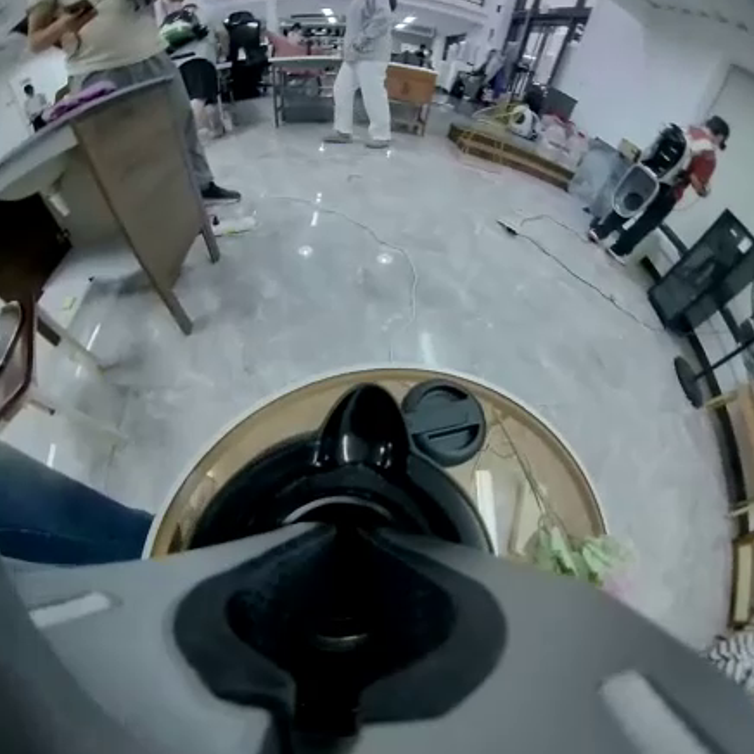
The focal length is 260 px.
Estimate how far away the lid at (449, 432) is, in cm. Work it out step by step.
Real size ≈ 8.6 cm
Endpoints: (433, 380), (460, 464)
Size in pixels = √((460 - 433)² + (464 - 380)²) = 88 px
Depth = focal length × real size / size in pixels = 260 × 8.6 / 88 = 25.4 cm
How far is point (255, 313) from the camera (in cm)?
93.1
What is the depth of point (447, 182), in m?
1.571
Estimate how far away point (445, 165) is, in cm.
175.4
